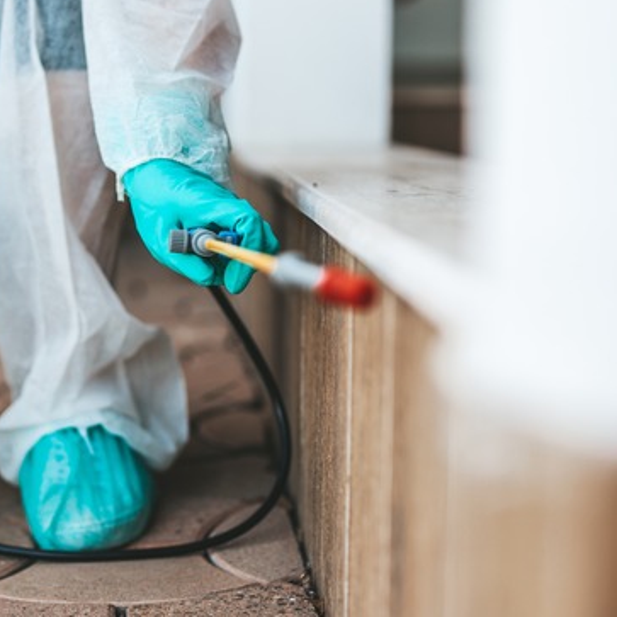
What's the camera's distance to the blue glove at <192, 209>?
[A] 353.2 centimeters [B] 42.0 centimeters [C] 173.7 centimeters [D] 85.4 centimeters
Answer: C
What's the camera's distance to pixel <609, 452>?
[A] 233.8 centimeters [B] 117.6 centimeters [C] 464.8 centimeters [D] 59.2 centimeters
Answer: B
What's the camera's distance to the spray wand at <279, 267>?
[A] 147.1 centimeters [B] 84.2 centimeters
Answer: A
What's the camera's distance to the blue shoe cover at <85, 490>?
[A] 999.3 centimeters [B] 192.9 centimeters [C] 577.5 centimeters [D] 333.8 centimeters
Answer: B
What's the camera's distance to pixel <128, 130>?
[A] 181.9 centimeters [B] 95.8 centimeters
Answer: A
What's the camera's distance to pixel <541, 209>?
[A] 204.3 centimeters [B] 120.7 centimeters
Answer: B
